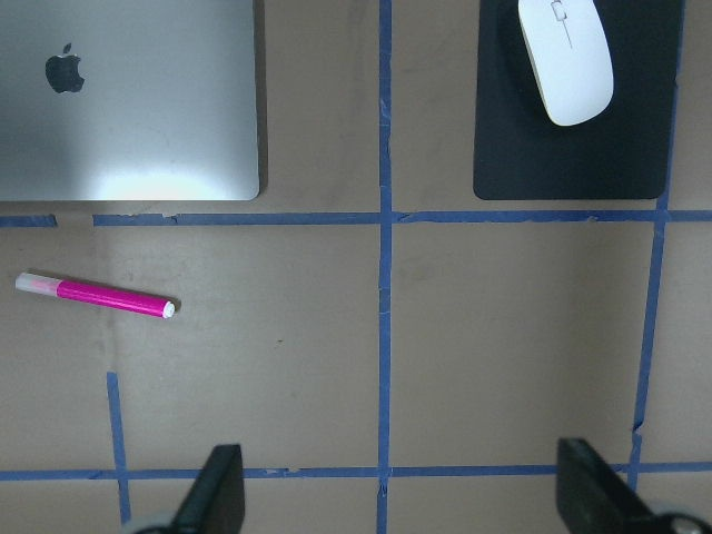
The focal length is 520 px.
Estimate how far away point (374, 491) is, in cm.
49.0
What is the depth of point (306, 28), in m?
0.41
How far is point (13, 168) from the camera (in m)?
0.42
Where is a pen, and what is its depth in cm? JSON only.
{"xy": [96, 296], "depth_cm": 44.1}
